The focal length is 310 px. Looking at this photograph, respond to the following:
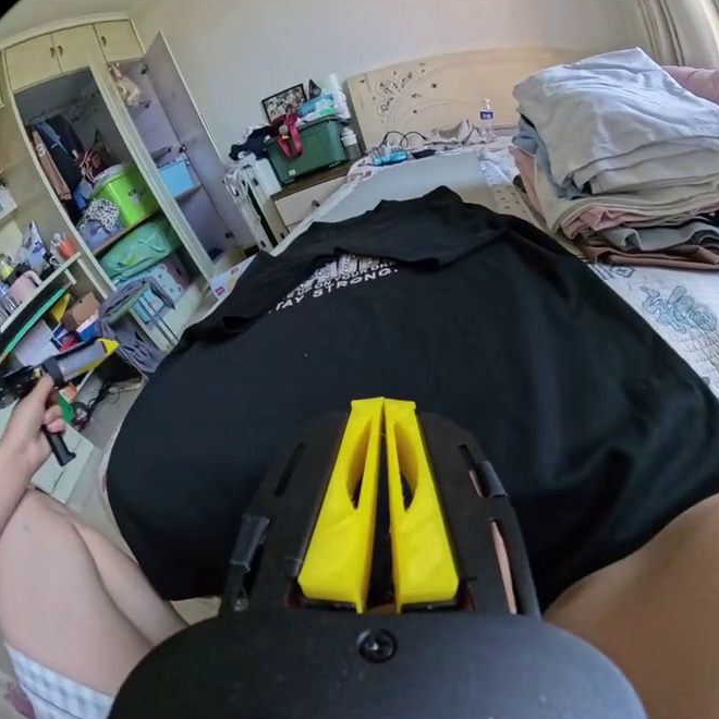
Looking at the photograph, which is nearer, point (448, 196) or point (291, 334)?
point (291, 334)

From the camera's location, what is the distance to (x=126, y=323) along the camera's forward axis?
8.139 ft

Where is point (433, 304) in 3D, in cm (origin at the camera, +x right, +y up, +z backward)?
(11.4, 8.9, -47.9)

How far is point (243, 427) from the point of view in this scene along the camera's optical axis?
1.331 ft

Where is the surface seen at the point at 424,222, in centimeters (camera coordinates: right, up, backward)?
(16.4, 36.8, -78.1)

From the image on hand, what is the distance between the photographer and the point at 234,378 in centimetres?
50.6

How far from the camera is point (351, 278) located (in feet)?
2.144

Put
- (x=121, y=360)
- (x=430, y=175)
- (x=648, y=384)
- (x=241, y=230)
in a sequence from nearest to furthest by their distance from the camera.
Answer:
(x=648, y=384)
(x=430, y=175)
(x=121, y=360)
(x=241, y=230)

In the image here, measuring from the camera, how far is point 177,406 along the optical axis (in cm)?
51.4

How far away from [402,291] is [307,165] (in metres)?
3.157

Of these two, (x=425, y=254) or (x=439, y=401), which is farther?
(x=425, y=254)

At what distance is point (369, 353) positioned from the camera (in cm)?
43.8

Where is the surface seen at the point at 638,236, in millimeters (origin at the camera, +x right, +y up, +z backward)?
(554, 281, -448)

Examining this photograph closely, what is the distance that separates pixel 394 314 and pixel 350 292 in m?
0.146

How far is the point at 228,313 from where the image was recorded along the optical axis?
72.1cm

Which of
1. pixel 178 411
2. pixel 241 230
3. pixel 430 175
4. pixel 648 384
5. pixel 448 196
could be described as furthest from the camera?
pixel 241 230

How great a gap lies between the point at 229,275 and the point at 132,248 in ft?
3.978

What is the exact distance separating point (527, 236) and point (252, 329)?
0.596 meters

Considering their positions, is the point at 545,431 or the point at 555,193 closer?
the point at 545,431

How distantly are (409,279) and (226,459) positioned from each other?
1.410ft

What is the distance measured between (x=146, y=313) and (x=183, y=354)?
284.0 centimetres

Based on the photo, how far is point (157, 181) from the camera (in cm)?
287.7

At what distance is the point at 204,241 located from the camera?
4.026 m
